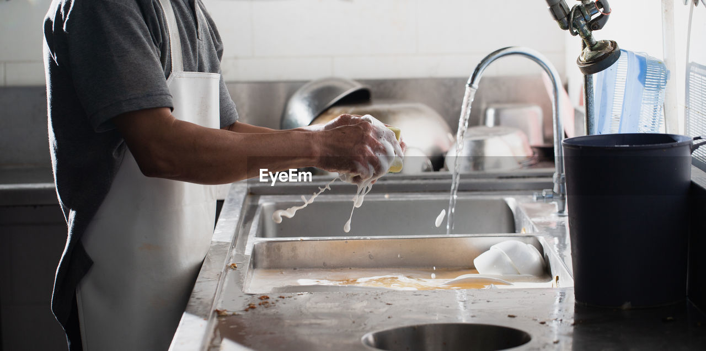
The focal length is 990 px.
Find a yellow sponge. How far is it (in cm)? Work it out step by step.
Pixel: (397, 159)
Endpoints: (395, 126), (396, 172)
Apparent span = sqrt((396 - 395)**2 + (172 - 126)**2) = 46 px
Real span ~ 6.6 cm
Depth = focal length * real span / apparent span = 990 * 6.6 / 46 = 142.0 cm
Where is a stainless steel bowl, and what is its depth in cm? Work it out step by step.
Pixel: (408, 123)
Endpoints: (327, 109), (453, 142)
Apparent span = sqrt((453 - 327)**2 + (142 - 109)**2) = 130 px
Real span ~ 26.6 cm
Depth = focal length * real span / apparent span = 990 * 26.6 / 130 = 202.6 cm
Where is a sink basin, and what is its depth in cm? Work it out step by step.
Pixel: (384, 263)
Endpoints: (249, 269), (559, 263)
Apparent span = sqrt((559 - 249)**2 + (269 - 263)**2) = 310 px
Real span ~ 46.8 cm
Depth = focal length * real span / apparent span = 990 * 46.8 / 310 = 149.5 cm
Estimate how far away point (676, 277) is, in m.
1.129
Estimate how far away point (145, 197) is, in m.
1.344
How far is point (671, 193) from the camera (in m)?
1.101
